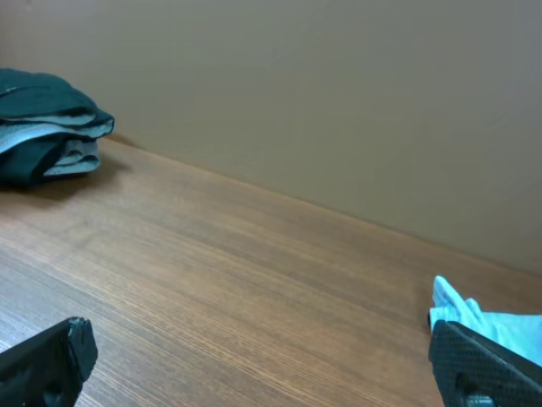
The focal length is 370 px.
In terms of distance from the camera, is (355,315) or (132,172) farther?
(132,172)

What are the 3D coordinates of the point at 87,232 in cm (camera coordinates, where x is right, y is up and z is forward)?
(-23.2, -3.6, 45.6)

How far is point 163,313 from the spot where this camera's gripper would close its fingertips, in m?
0.286

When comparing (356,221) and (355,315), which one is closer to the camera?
(355,315)

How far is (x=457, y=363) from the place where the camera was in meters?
0.085

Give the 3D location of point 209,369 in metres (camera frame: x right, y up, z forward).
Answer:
(-0.052, -0.139, 0.306)

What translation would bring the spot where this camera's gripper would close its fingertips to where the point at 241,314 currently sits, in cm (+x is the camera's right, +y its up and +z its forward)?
(-2.8, -7.8, 27.6)

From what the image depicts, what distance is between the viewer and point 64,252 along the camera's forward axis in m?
0.411

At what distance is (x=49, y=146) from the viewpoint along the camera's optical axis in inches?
19.88

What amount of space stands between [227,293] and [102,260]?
0.487ft

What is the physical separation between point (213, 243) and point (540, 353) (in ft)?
1.238

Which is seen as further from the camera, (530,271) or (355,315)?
(530,271)

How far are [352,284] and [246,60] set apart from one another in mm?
394

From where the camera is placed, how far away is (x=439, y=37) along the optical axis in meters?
0.491

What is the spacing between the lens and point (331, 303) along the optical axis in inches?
16.15

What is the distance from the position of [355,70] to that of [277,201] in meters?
0.242

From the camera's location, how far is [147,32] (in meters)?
0.655

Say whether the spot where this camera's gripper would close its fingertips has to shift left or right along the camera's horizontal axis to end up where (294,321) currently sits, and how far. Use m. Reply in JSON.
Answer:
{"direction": "right", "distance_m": 0.026}

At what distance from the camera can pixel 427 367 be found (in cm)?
34.8

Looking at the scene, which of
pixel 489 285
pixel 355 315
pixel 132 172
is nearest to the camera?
pixel 355 315

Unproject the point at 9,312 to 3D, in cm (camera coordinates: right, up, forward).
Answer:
(-23.5, -9.8, 32.1)

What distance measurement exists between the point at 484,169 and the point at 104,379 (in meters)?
0.533

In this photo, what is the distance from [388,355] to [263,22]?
49.8cm

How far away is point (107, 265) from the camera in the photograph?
0.403 m

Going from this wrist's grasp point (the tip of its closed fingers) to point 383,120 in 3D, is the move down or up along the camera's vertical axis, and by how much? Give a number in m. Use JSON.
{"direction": "up", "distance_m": 0.160}

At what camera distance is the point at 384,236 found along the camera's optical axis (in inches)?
22.81

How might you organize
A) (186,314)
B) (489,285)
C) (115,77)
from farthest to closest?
(115,77) > (489,285) > (186,314)
